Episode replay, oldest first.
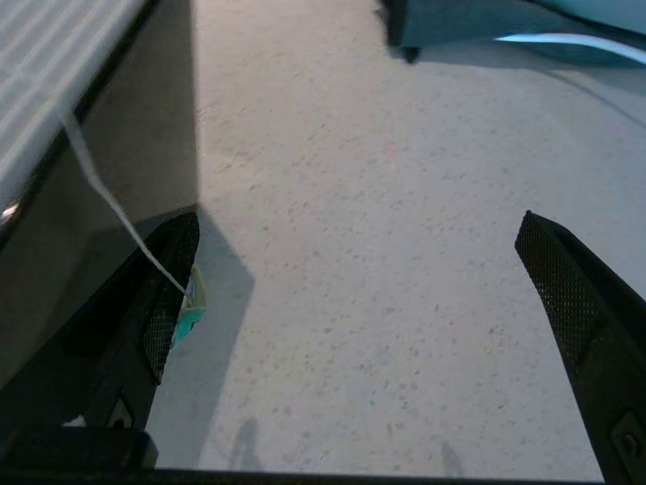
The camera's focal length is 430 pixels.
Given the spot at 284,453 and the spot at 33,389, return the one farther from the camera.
The more distant is the spot at 284,453.
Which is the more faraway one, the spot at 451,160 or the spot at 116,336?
It's the spot at 451,160.
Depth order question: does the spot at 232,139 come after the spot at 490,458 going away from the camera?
Yes
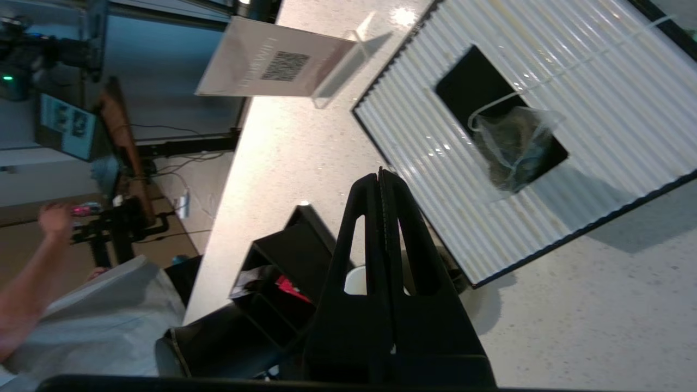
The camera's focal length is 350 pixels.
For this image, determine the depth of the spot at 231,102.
The depth is 1803 mm.
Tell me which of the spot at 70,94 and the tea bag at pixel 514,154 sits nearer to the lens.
The tea bag at pixel 514,154.
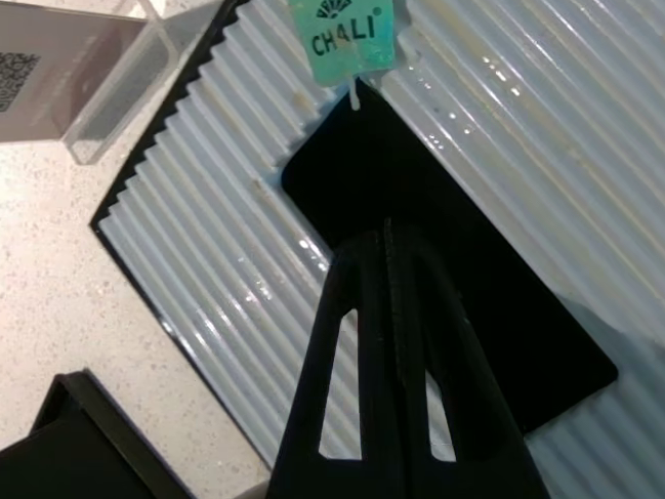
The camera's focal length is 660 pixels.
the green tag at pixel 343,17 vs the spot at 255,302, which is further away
Looks like the spot at 255,302.
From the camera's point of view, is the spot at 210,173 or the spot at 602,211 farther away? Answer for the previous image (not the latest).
The farther one is the spot at 210,173.
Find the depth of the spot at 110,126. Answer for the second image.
The spot at 110,126 sits about 1171 mm away.
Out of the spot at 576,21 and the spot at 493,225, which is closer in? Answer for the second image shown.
The spot at 576,21 is nearer the lens.
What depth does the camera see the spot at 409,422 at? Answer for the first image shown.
238 mm.
